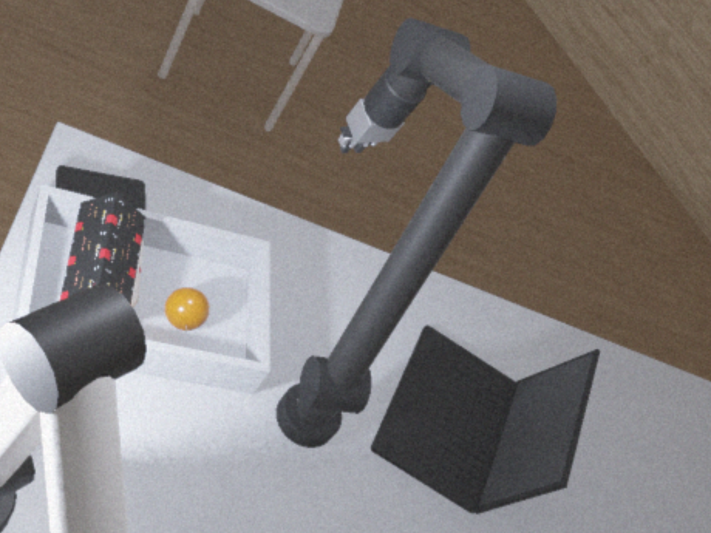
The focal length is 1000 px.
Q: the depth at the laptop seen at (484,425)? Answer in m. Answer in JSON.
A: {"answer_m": 1.77}
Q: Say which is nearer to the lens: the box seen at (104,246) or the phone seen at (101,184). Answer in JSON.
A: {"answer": "box"}
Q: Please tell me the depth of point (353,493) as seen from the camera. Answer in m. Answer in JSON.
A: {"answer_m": 1.58}
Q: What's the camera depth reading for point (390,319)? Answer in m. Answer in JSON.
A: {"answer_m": 1.41}
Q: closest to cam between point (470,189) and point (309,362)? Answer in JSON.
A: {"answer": "point (470,189)"}
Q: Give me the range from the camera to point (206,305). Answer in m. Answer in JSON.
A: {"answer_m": 1.59}
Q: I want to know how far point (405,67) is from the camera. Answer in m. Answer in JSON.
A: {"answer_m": 1.40}
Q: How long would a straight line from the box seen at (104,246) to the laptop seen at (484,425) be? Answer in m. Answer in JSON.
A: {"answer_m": 0.74}
